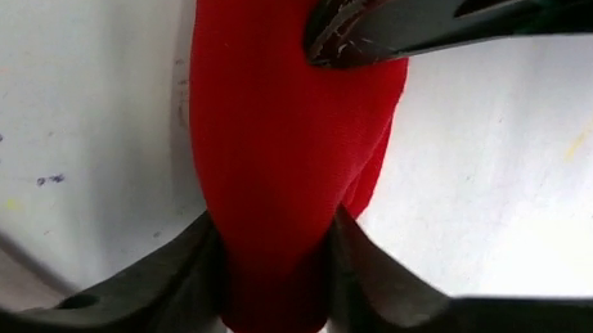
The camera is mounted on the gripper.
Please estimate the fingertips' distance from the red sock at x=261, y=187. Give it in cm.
4.0 cm in a straight line.

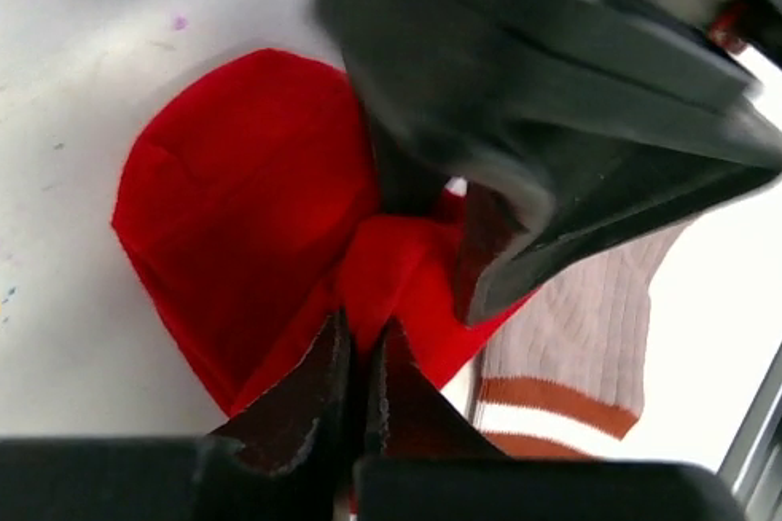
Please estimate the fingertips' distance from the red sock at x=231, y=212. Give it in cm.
4.2 cm in a straight line.

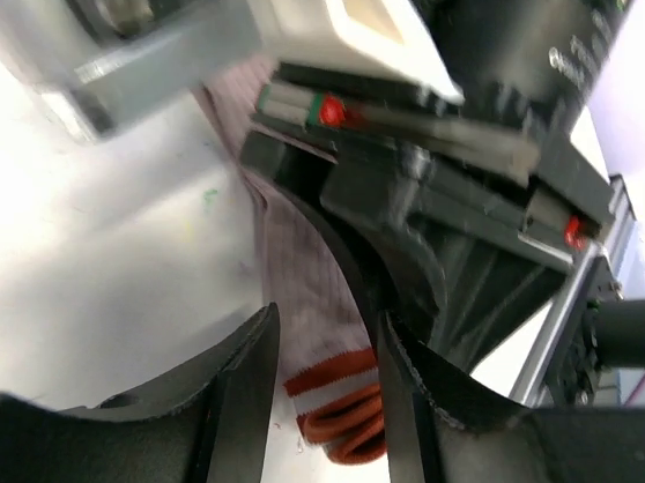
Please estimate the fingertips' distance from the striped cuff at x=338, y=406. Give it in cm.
3.7 cm in a straight line.

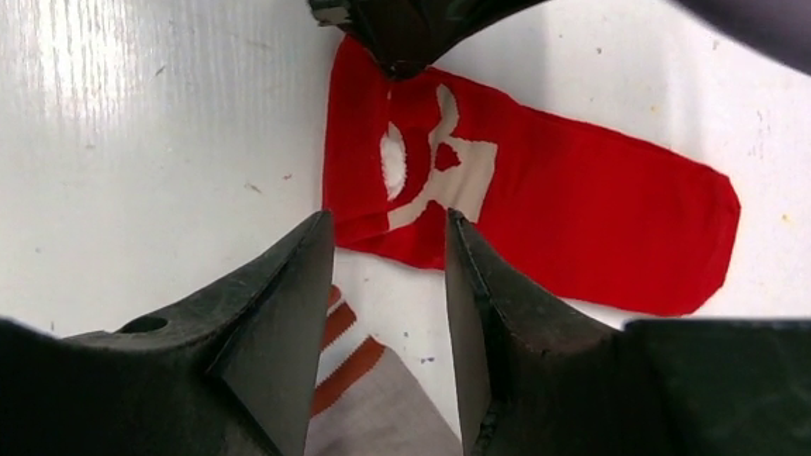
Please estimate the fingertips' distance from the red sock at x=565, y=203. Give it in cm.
13.3 cm in a straight line.

